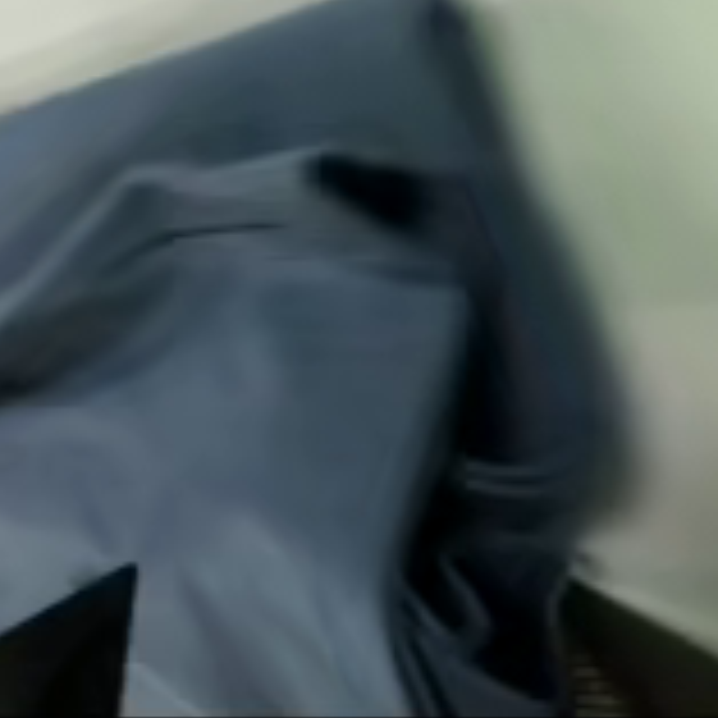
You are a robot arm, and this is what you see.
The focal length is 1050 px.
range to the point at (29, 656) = 5.8 in.
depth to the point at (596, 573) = 6.8 in.
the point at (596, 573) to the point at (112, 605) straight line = 3.2 in.
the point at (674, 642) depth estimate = 6.1 in.
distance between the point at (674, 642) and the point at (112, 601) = 3.6 in.
